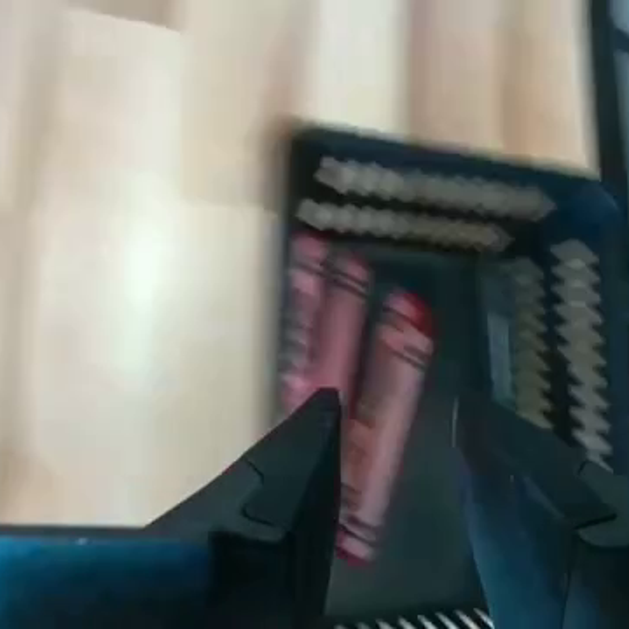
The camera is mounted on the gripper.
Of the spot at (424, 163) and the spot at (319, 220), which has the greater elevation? It's the spot at (424, 163).
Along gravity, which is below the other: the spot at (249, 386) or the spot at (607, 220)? The spot at (249, 386) is lower.
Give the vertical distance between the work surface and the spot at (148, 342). Its height is 0.0 cm.
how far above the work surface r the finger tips The tips are 8.9 cm up.
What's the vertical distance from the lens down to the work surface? It's 19.1 cm up.
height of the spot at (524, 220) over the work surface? Its height is 3.3 cm.
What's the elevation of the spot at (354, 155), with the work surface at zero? It's 5.1 cm up.
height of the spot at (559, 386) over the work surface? Its height is 2.8 cm.
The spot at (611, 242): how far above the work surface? Its height is 5.2 cm.
